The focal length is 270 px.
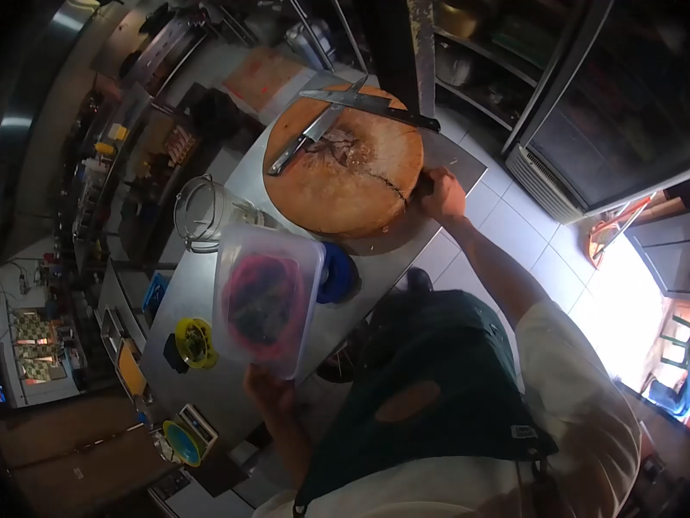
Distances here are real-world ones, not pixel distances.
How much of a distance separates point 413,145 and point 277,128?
1.167 feet

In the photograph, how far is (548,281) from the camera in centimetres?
120.8

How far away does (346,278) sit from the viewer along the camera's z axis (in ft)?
2.026

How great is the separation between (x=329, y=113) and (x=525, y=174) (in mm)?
1139

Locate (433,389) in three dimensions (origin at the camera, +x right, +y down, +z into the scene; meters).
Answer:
(0.109, 0.161, 0.285)

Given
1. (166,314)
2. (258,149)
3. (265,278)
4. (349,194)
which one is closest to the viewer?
(265,278)

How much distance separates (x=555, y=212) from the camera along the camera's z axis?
1.121m

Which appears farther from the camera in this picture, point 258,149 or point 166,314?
point 166,314

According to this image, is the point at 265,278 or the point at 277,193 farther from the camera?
the point at 277,193

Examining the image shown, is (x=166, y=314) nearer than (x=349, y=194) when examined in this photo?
No

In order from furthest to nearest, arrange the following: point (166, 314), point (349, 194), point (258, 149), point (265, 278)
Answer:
point (166, 314)
point (258, 149)
point (349, 194)
point (265, 278)

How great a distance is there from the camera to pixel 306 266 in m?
0.382

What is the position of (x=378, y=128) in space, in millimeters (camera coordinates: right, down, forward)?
(74, -297, 545)

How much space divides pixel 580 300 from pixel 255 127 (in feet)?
8.433

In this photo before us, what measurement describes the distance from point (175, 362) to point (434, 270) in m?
1.340

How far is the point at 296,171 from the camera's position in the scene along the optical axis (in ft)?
1.960

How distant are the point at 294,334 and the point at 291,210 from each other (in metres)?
0.313

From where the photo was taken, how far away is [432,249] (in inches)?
57.76

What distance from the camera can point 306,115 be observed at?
60.2 centimetres

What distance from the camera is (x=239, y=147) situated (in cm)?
185.2

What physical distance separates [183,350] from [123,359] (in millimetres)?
726

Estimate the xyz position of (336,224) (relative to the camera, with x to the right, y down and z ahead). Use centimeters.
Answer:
(-1.8, -7.4, 57.4)

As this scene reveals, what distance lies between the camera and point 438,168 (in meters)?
0.534
